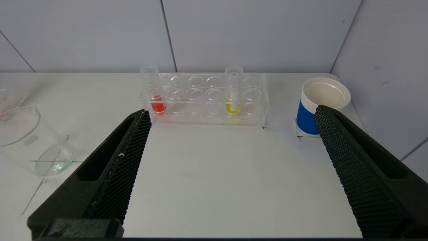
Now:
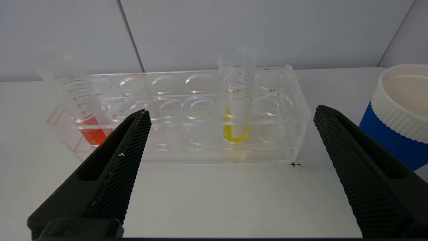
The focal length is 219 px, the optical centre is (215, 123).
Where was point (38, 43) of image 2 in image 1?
[112, 48]
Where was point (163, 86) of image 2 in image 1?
[195, 82]
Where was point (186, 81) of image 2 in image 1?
[207, 79]
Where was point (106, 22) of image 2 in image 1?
[157, 38]
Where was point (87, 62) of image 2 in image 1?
[140, 61]
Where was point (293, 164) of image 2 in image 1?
[263, 127]
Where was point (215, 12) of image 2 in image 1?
[225, 35]
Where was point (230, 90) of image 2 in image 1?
[231, 86]
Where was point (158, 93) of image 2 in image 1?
[192, 85]
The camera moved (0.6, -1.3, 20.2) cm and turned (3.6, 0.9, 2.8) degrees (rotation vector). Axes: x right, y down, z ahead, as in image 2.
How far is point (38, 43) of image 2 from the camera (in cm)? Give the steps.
Same point in image 1: (112, 48)
Lens distortion: small
With the camera's turn undone = (112, 48) rotated by (-3.6, -0.9, -2.8) degrees = (107, 68)
Parallax in x = 107 − 38 = 69 px
Pixels from centre = 107 − 215 = -108 px
Depth = (focal length × move right − pixels from centre × move ahead) ÷ parallax = (219 × 0.6 − (-108) × 20.2) ÷ 69 = (131.4 − (-2181.6)) ÷ 69 = 2313 ÷ 69 = 33.5 cm
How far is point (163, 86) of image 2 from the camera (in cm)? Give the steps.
Same point in image 1: (195, 82)
Lens distortion: small
With the camera's turn undone = (195, 82) rotated by (-3.6, -0.9, -2.8) degrees = (190, 97)
Parallax in x = 190 − 163 = 27 px
Pixels from centre = 190 − 215 = -25 px
Depth = (focal length × move right − pixels from centre × move ahead) ÷ parallax = (219 × 0.6 − (-25) × 20.2) ÷ 27 = (131.4 − (-505)) ÷ 27 = 636.4 ÷ 27 = 23.6 cm
